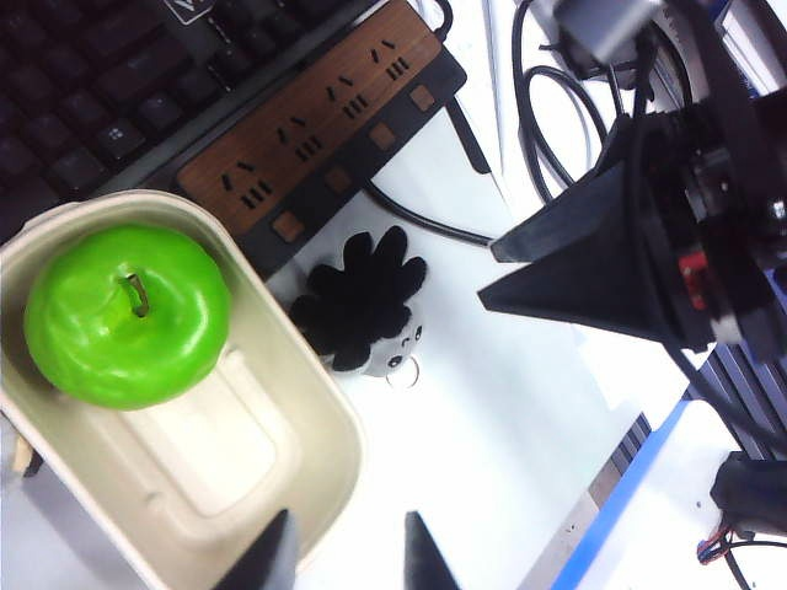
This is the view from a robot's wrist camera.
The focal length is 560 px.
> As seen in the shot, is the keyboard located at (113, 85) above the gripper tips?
yes
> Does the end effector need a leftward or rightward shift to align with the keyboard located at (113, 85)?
left
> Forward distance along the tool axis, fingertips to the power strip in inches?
9.4
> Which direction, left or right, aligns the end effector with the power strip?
left
